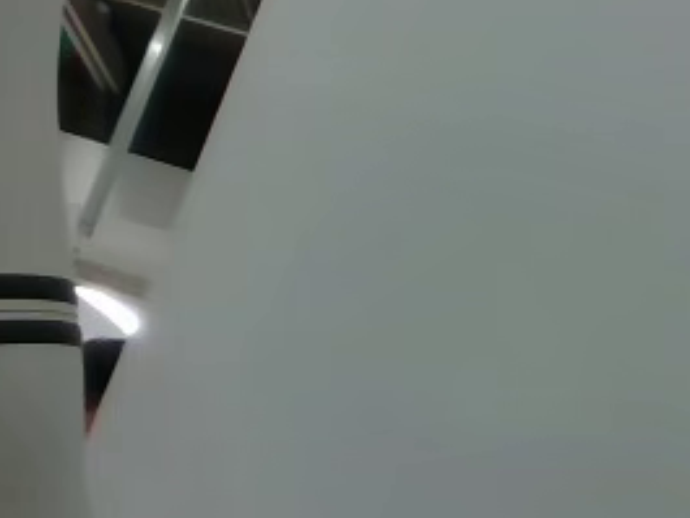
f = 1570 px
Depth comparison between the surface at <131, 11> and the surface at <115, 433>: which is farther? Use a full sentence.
From the camera's viewpoint, the farther of the surface at <131, 11> and the surface at <115, 433> is the surface at <131, 11>.
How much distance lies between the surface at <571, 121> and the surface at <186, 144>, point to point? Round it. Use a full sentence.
The segment joining the surface at <571, 121> and the surface at <186, 144> has a length of 355 cm.
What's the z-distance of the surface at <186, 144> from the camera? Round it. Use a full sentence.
The surface at <186, 144> has a depth from the camera of 438 cm.
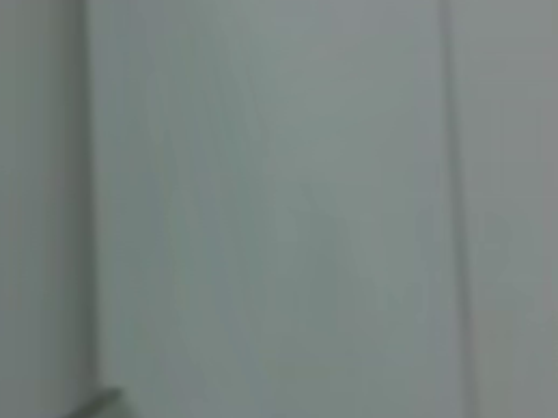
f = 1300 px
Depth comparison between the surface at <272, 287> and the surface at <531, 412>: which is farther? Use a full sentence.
From the camera's viewpoint, the farther of the surface at <272, 287> and the surface at <531, 412> is the surface at <272, 287>.
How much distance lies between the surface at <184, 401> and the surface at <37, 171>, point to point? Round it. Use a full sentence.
The segment joining the surface at <184, 401> and the surface at <37, 171> has a length of 26 cm.
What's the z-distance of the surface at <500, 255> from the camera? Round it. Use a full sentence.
The surface at <500, 255> has a depth from the camera of 65 cm.
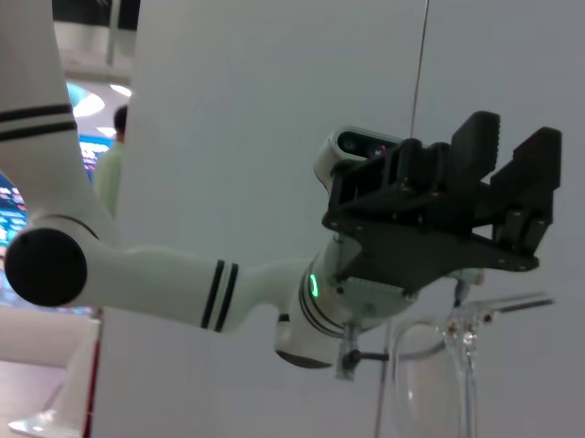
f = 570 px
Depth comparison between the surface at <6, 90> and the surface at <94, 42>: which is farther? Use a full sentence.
From the camera's viewpoint, the farther of the surface at <6, 90> and the surface at <94, 42> is the surface at <94, 42>.
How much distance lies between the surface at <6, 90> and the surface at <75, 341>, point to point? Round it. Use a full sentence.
The segment joining the surface at <6, 90> and the surface at <75, 341> has a length of 331 cm.
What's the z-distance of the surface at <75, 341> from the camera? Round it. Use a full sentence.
The surface at <75, 341> has a depth from the camera of 346 cm.
